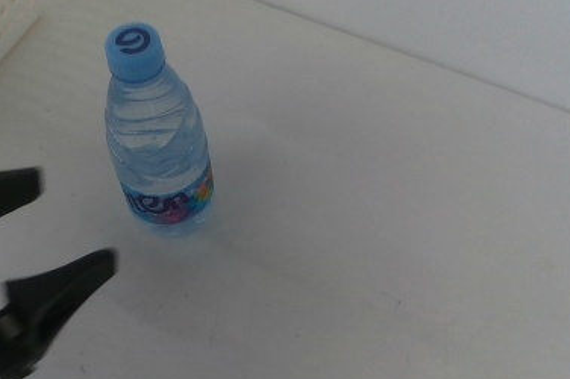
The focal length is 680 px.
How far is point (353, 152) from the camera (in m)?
0.54
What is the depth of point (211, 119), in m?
0.57
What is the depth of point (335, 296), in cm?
47.7
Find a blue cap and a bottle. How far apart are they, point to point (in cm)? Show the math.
Blue cap: pixel (132, 46), depth ≈ 38.2 cm
Bottle: pixel (152, 117), depth ≈ 41.2 cm
Gap across the image ≈ 3.4 cm
Depth gap = 41.2 - 38.2 = 3.0 cm
Total distance = √(gap across the image² + depth gap²) = √(3.4² + 3.0²) = 4.5 cm
